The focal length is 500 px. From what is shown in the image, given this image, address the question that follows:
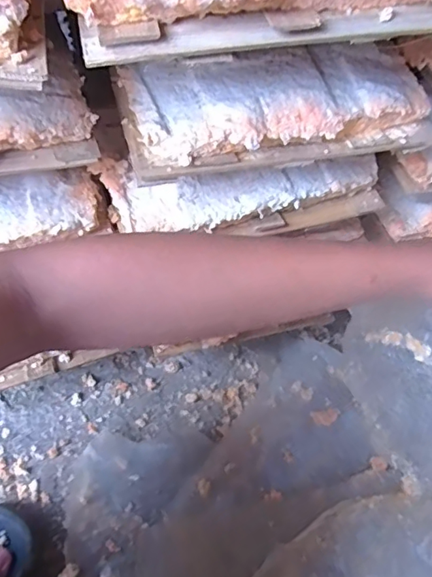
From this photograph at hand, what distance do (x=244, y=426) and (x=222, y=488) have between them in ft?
0.234

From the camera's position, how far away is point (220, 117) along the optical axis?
1.031 feet

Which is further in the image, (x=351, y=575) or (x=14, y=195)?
(x=351, y=575)

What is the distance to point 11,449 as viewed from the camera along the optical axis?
1.965ft

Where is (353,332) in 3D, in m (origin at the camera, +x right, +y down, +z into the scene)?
(0.136, 0.043, 0.491)

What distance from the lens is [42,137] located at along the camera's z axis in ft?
1.021

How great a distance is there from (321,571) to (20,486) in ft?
1.120

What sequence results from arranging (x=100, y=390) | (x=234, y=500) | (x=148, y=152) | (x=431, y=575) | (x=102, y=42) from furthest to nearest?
(x=100, y=390) > (x=234, y=500) > (x=431, y=575) > (x=148, y=152) > (x=102, y=42)

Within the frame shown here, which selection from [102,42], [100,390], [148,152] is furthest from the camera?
[100,390]

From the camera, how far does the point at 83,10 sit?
23.9cm

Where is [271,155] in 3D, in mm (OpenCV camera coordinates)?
(39, -93, 340)

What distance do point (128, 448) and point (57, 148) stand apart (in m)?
0.389

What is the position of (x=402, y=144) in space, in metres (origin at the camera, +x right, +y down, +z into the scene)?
(0.138, -0.106, 0.358)

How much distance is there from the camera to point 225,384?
66.3cm

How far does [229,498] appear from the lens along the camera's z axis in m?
0.573

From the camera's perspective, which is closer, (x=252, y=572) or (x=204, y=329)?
(x=204, y=329)

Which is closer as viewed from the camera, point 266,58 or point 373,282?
point 373,282

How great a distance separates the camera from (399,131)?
362mm

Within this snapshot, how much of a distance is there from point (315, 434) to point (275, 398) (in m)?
0.061

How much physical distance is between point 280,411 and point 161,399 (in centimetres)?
15.3

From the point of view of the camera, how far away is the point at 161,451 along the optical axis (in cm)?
59.5

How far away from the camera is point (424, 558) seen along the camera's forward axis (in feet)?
1.499

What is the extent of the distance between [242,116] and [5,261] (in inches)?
6.60
